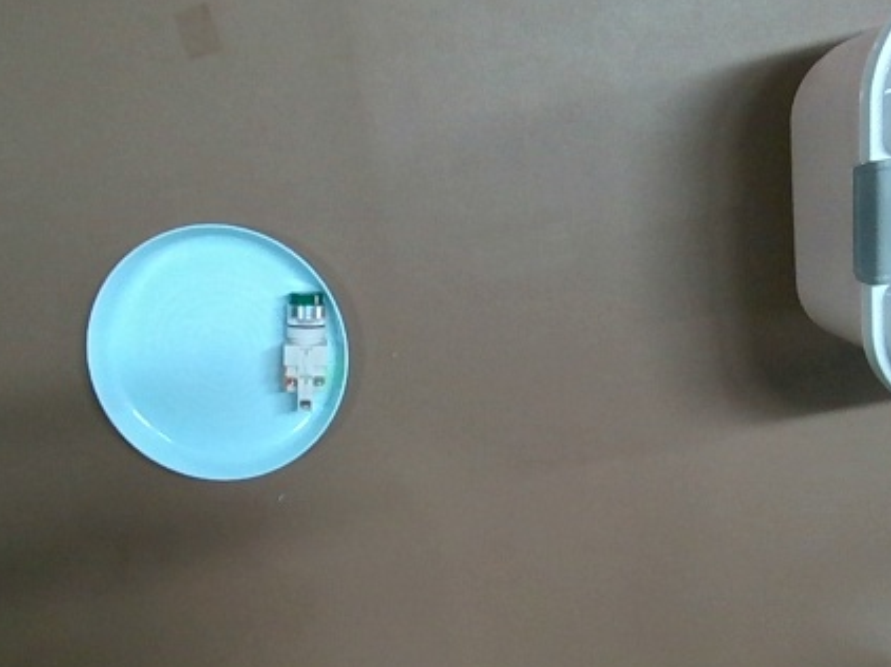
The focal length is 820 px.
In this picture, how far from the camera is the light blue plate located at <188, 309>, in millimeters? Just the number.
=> 585
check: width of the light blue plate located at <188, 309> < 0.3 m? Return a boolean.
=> true
